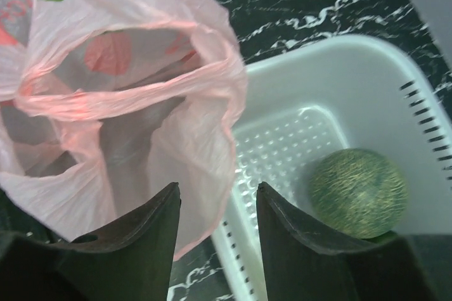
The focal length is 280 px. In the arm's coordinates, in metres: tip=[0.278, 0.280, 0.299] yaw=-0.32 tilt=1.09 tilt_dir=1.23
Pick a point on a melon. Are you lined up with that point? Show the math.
Melon: at (357, 193)
Where the gripper would land, going straight down: (212, 198)
Offset right in the image ≈ 0.171 m
Offset up in the image ≈ 0.006 m
Image right, in the arm's axes = (cos(yaw), sin(yaw)) = (cos(-0.32), sin(-0.32)) = (0.949, -0.315)
Image up, in the arm's axes = (-sin(yaw), cos(yaw)) = (0.315, 0.949)
Move = offset right × image right + offset up × image up = 0.171 × (0.949, -0.315) + 0.006 × (0.315, 0.949) = (0.164, -0.048) m
Goal = tip + move = (0.278, 0.280) + (0.164, -0.048) = (0.442, 0.232) m
Length of the move = √(0.164² + (-0.048)²) = 0.171 m
Lined up (within 0.02 m)? 0.171 ≥ 0.02, so no
